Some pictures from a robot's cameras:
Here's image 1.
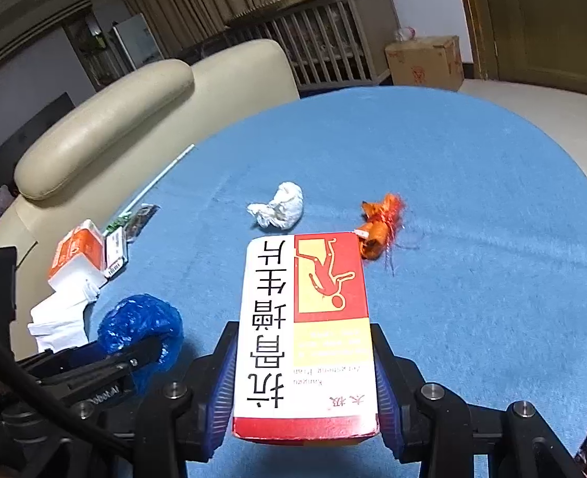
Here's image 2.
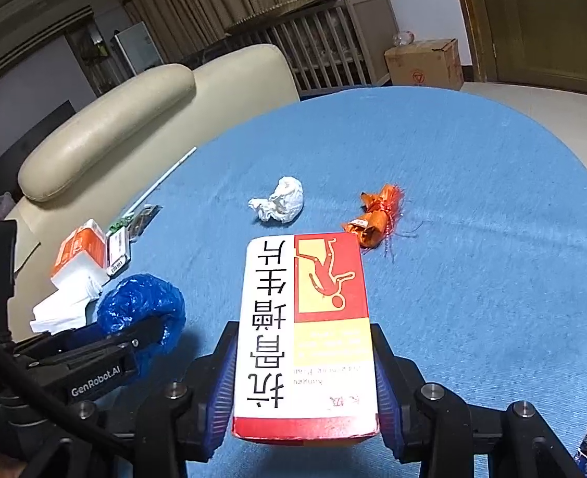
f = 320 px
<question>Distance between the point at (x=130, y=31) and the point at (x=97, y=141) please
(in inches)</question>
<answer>165.0 inches</answer>
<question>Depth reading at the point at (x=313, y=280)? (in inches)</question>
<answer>4.4 inches</answer>
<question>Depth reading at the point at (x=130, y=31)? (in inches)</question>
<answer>129.8 inches</answer>
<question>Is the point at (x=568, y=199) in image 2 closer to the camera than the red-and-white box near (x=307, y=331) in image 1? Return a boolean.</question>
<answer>false</answer>
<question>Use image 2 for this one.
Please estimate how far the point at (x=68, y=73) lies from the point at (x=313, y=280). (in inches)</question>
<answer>193.5 inches</answer>
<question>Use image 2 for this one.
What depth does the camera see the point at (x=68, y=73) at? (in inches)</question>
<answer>124.3 inches</answer>
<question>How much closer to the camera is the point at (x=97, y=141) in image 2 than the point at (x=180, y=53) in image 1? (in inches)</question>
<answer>113.9 inches</answer>
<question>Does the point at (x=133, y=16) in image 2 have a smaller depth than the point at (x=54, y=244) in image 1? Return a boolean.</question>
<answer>false</answer>
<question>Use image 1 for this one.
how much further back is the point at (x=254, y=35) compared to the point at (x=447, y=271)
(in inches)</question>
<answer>72.7 inches</answer>
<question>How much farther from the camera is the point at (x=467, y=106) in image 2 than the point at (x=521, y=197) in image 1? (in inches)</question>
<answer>6.8 inches</answer>
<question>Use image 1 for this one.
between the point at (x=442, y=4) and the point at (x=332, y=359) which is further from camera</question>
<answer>the point at (x=442, y=4)</answer>
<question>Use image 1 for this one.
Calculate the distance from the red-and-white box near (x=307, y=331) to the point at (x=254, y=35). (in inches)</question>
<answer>102.0 inches</answer>
